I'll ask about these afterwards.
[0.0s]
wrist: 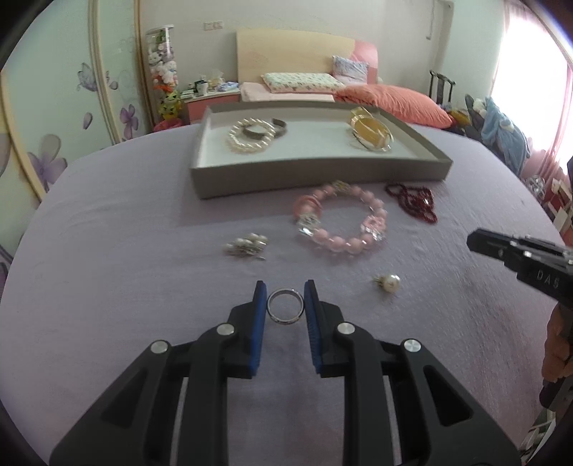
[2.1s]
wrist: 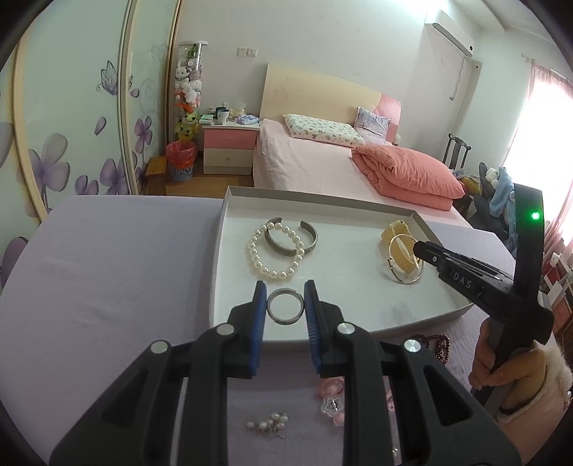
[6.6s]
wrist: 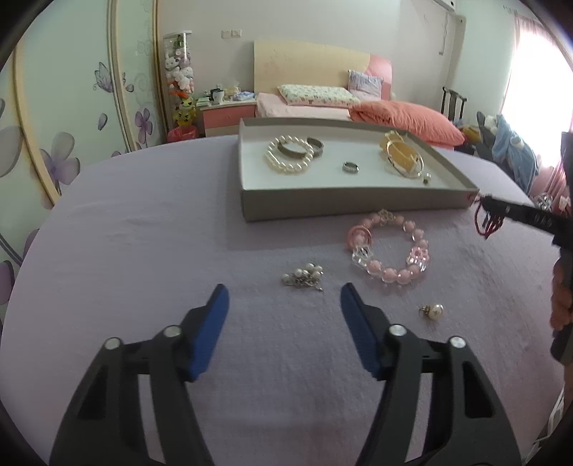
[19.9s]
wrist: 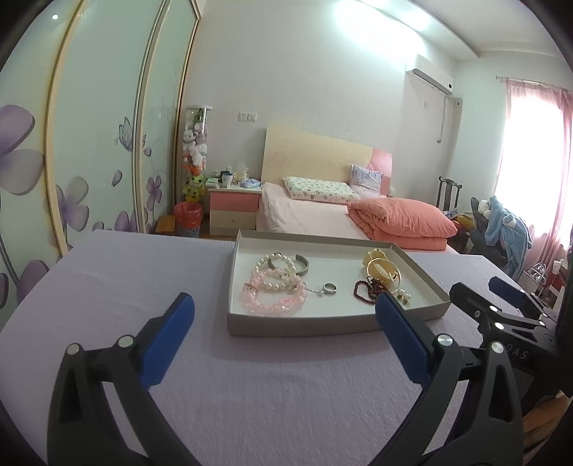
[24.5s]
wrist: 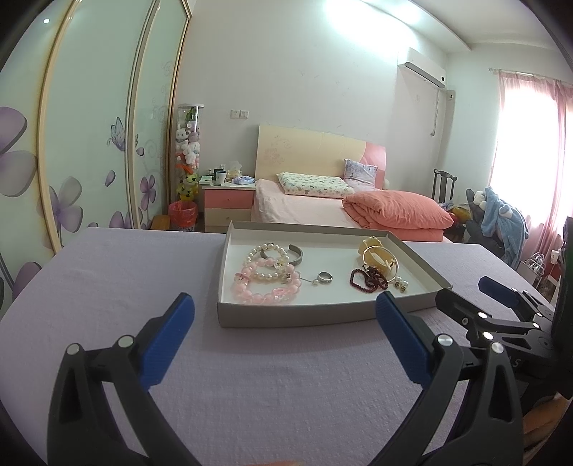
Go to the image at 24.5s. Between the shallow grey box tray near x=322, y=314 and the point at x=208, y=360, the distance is 4.9 in.
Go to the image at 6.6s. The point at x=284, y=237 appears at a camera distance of 7.4 in.
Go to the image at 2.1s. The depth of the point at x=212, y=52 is 53.5 in.
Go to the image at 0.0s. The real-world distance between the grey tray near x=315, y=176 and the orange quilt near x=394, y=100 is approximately 48.5 in.
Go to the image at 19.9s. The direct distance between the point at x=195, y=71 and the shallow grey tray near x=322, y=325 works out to 93.9 in.
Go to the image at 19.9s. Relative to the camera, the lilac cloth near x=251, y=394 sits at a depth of 6.2 in.
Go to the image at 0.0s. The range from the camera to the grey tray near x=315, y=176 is 8.1 in.
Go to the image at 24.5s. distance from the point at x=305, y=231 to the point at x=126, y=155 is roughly 51.7 in
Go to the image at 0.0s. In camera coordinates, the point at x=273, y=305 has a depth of 5.3 in.
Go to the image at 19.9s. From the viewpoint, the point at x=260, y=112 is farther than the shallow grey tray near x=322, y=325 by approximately 67.0 in.
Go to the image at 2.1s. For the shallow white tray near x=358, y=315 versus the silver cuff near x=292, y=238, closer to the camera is the shallow white tray.
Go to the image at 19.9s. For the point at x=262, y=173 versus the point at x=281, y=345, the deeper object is the point at x=262, y=173.
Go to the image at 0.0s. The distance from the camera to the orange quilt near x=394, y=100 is 39.3 in.
